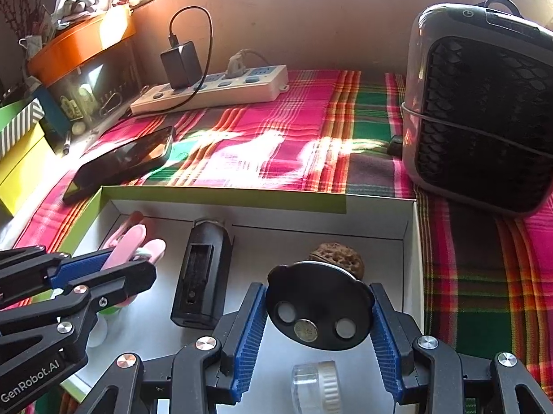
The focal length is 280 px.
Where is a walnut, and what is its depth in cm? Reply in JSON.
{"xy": [331, 252], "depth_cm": 13.5}
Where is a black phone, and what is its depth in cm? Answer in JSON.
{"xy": [129, 161], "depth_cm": 24.7}
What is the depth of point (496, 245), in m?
0.15
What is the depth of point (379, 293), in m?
0.11
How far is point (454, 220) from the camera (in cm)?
17.2
